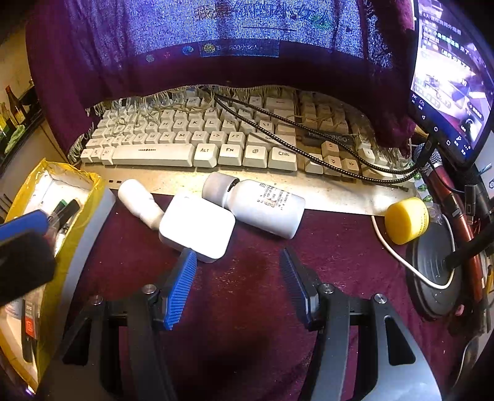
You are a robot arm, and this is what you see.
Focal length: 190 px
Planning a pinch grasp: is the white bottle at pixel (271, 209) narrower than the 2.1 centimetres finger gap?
no
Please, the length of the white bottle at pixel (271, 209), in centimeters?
7.7 centimetres
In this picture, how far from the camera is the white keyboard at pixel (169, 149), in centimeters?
17.8 centimetres
